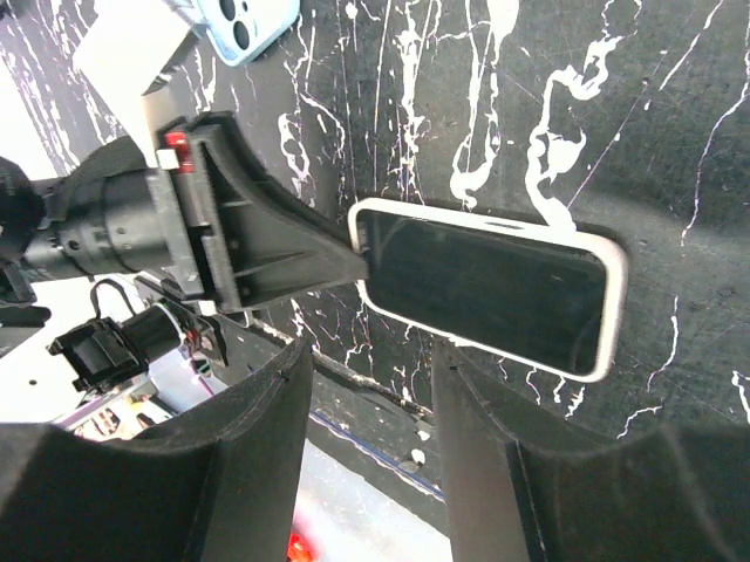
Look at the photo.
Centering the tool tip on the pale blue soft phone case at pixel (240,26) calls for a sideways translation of 8.1 cm left.
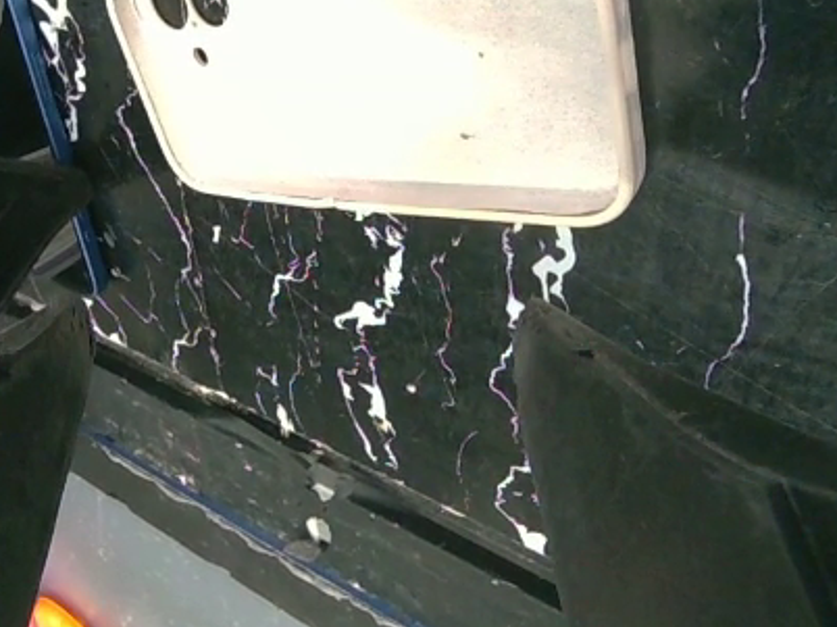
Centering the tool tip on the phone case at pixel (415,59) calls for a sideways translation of 2.8 cm right.
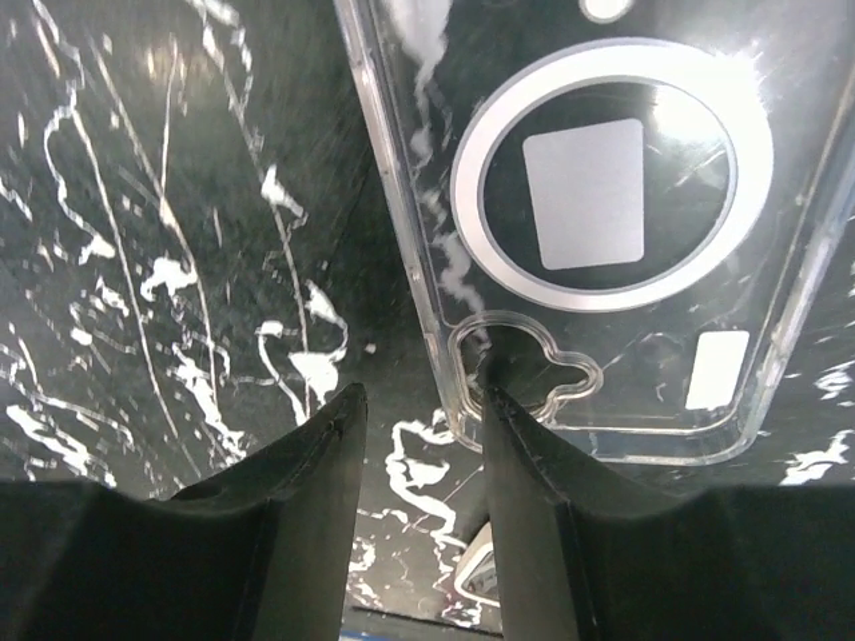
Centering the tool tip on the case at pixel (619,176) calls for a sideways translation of 3.6 cm right.
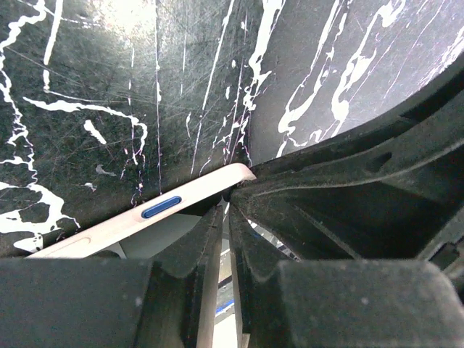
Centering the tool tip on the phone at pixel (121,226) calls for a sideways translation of 4.3 cm left.
